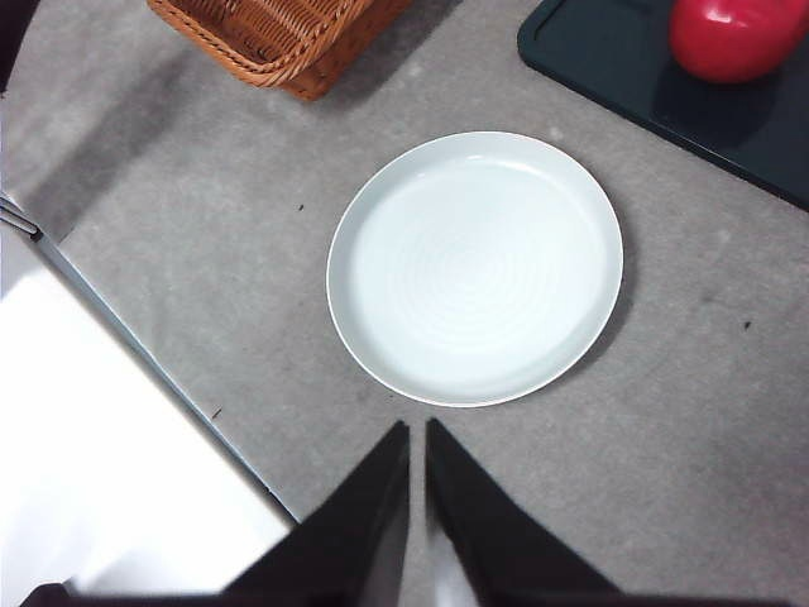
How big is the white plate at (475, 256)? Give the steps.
Actual size ≈ 18.4 cm
Edges: (370, 373), (579, 164)
Size in pixels = sqrt((579 - 370)^2 + (373 - 164)^2) = 296 px
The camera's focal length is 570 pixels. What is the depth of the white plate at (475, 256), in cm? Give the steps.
Distance from the camera = focal length * actual size / size in pixels = 570 * 18.4 / 296 = 35.4 cm
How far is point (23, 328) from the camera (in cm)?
45.4
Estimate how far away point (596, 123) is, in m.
0.38
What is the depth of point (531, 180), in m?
0.38
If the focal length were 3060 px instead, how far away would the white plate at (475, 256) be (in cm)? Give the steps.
Distance from the camera = focal length * actual size / size in pixels = 3060 * 18.4 / 296 = 190.2 cm
